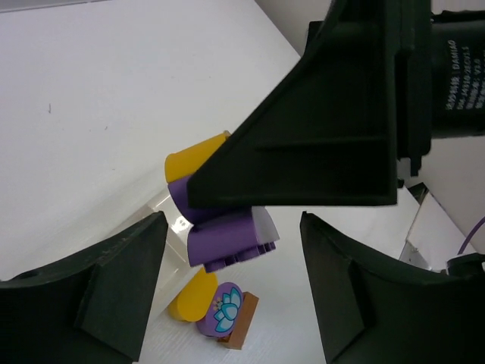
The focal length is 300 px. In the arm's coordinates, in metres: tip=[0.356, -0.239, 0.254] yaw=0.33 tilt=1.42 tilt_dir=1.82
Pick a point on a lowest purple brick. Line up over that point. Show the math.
Lowest purple brick: pixel (226, 240)
Spot straight below the gripper: (231, 219)
Gap right in the image: about -0.010 m
Gap up in the image: about -0.017 m
Image right, in the arm's axes = (cos(yaw), sin(yaw)) = (cos(0.33), sin(0.33)) = (0.946, 0.324)
Image up, in the arm's axes = (-sin(yaw), cos(yaw)) = (-0.324, 0.946)
Move = gap right * image right + gap up * image up = -0.010 * (0.946, 0.324) + (-0.017) * (-0.324, 0.946) = (-0.004, -0.019) m
New position = tip + move = (0.356, -0.239) + (-0.004, -0.019) = (0.352, -0.258) m
Distance to move = sqrt((-0.004)^2 + (-0.019)^2) = 0.019 m
Lined up already (within 0.02 m)? 0.019 < 0.02, so yes
